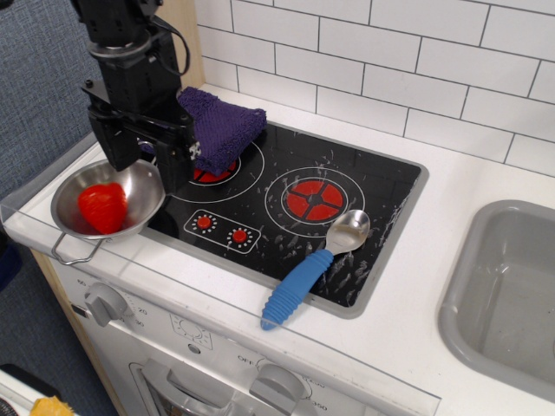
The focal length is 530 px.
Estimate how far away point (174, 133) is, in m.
0.352
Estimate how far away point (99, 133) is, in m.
0.389
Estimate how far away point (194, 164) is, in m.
0.385
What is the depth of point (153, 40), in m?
0.340
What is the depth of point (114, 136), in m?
0.395
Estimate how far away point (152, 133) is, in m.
0.366
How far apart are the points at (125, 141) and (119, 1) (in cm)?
12.5
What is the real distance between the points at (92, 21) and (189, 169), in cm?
12.1
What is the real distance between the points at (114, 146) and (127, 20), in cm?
11.3
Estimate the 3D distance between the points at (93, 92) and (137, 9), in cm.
8.1
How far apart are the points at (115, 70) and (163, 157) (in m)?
0.063
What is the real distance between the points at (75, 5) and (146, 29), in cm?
4.6
